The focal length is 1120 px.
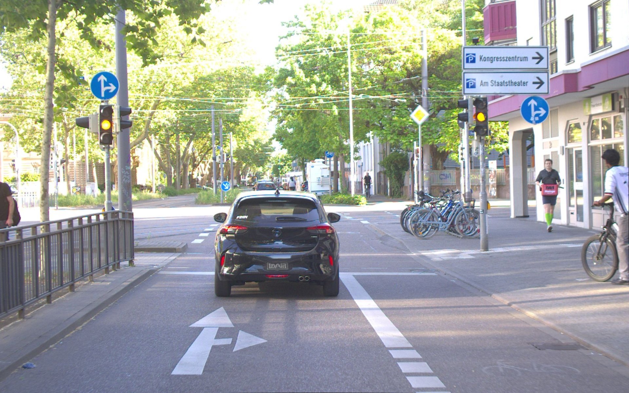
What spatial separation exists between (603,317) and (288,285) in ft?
13.0

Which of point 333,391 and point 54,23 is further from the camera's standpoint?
point 54,23

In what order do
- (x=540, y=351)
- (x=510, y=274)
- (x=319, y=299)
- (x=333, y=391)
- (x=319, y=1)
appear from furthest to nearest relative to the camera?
(x=319, y=1) > (x=510, y=274) > (x=319, y=299) > (x=540, y=351) > (x=333, y=391)

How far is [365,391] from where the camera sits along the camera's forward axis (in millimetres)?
8508

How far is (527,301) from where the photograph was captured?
14.7 metres

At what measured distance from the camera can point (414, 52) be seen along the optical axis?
66808mm

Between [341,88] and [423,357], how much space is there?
5709cm

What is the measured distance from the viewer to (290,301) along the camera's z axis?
49.2 feet

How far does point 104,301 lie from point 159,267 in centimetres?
666

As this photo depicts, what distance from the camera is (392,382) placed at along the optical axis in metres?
8.88

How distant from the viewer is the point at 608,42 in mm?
28423

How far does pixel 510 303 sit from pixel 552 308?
3.44 ft

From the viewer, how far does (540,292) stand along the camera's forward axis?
15.5m

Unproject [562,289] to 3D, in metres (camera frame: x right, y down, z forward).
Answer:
(3.53, 1.37, 15.88)

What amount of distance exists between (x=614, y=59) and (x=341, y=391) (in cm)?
2064

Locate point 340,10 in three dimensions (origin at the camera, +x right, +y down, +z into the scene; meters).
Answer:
(1.72, -10.94, 68.04)

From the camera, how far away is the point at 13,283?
1116 cm

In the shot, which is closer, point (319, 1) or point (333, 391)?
point (333, 391)

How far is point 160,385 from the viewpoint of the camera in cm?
874

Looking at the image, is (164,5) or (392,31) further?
(392,31)

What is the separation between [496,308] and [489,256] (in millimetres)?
8851

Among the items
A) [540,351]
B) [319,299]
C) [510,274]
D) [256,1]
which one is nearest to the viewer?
[540,351]

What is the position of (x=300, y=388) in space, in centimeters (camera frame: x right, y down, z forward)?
(-9, 150, 863)
